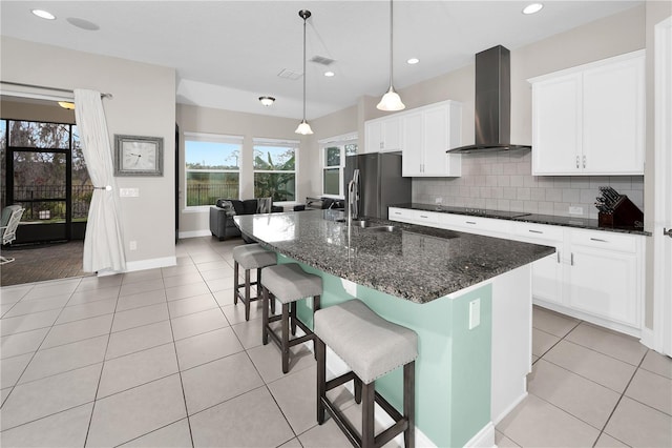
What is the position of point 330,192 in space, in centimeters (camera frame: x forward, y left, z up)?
(775, 14, 78)

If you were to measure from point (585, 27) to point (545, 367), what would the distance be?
328 cm

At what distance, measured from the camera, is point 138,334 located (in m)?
2.55

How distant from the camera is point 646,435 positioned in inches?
59.9

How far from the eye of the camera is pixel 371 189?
4812 mm

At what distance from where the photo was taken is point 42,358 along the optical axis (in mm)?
2203

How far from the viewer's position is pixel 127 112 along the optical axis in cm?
413

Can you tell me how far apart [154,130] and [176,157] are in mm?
2337

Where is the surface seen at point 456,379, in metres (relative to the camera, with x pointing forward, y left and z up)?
(1.29, -0.50, -0.64)

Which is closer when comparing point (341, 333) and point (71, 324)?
point (341, 333)

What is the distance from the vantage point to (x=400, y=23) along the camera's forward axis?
3.14 metres

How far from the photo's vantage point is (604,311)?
103 inches

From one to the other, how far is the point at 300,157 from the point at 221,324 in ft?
20.0

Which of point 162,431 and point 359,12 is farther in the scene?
point 359,12

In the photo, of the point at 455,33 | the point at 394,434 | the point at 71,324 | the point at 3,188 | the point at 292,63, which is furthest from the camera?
the point at 3,188

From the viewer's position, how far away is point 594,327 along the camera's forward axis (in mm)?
2684

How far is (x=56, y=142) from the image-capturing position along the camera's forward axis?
20.1 ft

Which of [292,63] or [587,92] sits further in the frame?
[292,63]

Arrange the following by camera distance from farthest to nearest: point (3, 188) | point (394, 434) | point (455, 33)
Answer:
point (3, 188) → point (455, 33) → point (394, 434)

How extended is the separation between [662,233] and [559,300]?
95cm

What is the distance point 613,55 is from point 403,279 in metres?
3.46

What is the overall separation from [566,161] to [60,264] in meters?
6.66

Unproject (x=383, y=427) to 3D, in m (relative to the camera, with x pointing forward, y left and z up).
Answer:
(1.58, -0.24, -1.04)
